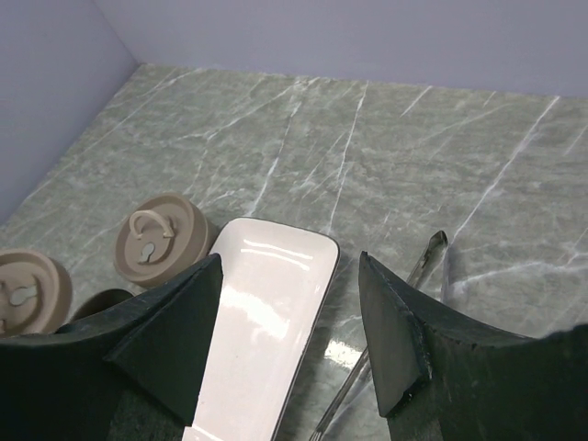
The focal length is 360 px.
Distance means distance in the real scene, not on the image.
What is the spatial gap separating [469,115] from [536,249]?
0.191m

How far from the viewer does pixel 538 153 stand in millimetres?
395

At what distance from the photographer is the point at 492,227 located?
370 millimetres

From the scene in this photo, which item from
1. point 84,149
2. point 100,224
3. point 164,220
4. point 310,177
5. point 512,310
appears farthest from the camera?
point 84,149

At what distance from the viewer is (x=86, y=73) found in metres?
0.730

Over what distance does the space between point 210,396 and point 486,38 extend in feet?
1.634

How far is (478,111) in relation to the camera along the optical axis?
44.8 cm

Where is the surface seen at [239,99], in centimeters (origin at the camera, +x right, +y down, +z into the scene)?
(-10.4, -20.1, 61.2)

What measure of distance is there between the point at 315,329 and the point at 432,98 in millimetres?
337

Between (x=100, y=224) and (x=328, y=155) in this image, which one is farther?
(x=100, y=224)

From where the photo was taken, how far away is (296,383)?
352mm

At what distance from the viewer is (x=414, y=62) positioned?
0.484 metres

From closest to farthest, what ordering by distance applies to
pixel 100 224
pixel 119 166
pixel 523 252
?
pixel 523 252
pixel 100 224
pixel 119 166

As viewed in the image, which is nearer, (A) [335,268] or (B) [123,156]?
(A) [335,268]

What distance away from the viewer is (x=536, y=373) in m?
0.040

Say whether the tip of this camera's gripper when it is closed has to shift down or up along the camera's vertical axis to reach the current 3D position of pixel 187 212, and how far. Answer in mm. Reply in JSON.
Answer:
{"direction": "up", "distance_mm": 25}

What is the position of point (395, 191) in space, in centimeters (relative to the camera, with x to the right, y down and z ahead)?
(11.2, -3.2, 42.7)

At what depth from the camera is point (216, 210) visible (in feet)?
1.637

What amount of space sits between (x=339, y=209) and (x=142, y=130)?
1.391 ft

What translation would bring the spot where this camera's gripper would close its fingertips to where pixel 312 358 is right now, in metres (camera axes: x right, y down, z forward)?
(0.017, 0.121, 0.210)

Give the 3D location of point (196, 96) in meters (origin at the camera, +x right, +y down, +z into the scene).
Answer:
(-0.191, -0.224, 0.658)

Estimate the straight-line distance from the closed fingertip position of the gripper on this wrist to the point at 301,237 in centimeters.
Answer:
25.1

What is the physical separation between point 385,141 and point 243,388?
335 mm

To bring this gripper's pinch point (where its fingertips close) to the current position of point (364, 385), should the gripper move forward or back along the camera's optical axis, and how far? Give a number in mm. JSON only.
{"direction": "forward", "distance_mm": 183}

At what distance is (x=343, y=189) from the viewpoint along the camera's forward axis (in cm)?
45.2

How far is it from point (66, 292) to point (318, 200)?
287 millimetres
